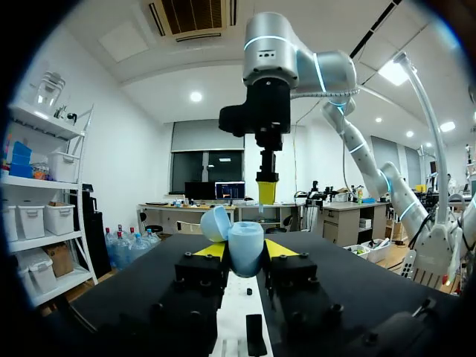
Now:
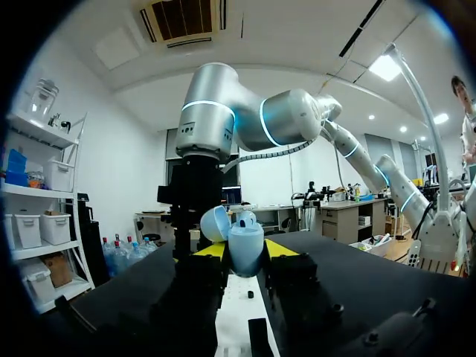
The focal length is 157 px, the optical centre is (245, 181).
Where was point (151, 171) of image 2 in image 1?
[157, 163]
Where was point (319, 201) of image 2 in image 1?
[322, 200]
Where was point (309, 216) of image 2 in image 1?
[310, 214]
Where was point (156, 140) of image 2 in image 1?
[162, 132]
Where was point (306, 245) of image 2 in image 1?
[306, 245]
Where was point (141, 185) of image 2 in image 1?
[146, 177]
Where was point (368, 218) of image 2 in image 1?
[369, 221]
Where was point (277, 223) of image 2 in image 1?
[278, 220]
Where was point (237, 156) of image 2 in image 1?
[243, 151]
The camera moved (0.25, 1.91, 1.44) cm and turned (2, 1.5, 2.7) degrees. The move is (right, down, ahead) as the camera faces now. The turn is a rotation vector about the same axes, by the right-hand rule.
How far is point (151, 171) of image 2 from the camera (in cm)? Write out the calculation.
In image 1: (157, 163)
Lens distortion: too large to triangulate
Depth ≈ 279.3 cm
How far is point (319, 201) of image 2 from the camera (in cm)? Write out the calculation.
In image 1: (322, 200)
Lens distortion: too large to triangulate
Depth ≈ 199.3 cm
